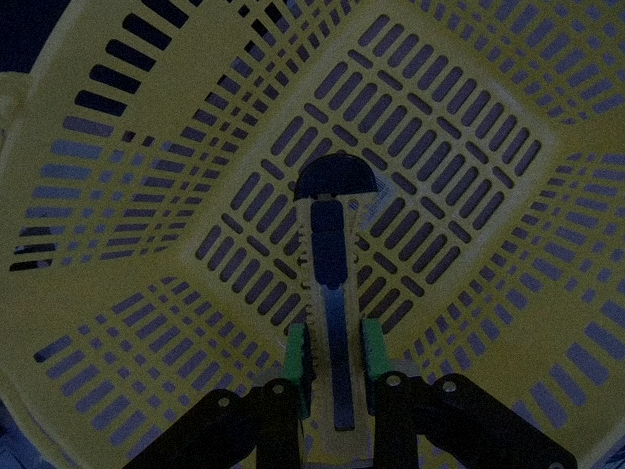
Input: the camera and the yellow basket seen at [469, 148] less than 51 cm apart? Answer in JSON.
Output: {"estimate": true}
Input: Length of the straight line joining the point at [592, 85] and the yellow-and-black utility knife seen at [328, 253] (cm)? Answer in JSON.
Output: {"estimate_cm": 19.0}
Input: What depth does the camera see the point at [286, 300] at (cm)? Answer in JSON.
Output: {"estimate_cm": 27.7}
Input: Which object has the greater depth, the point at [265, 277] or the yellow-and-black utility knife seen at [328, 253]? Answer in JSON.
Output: {"estimate": "point at [265, 277]"}
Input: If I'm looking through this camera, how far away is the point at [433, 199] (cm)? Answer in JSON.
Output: {"estimate_cm": 24.7}
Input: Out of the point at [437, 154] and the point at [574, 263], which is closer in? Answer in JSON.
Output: {"estimate": "point at [574, 263]"}
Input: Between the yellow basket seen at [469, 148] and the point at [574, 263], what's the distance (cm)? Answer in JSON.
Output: {"estimate_cm": 12.1}
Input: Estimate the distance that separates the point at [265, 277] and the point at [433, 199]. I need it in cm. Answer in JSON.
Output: {"estimate_cm": 14.2}
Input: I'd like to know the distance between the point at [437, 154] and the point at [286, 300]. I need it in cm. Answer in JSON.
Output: {"estimate_cm": 16.0}
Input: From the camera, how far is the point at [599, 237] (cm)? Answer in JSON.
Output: {"estimate_cm": 14.0}
